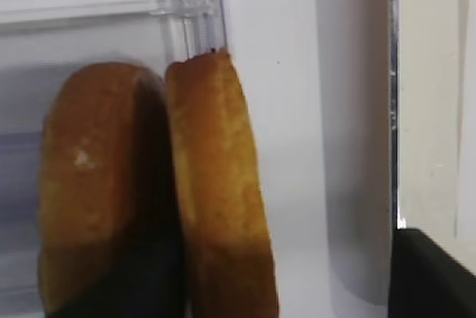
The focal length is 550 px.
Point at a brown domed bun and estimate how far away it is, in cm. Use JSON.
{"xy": [231, 267], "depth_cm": 11.4}
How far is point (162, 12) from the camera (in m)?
0.20
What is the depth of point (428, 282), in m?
0.09
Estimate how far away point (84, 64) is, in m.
0.20
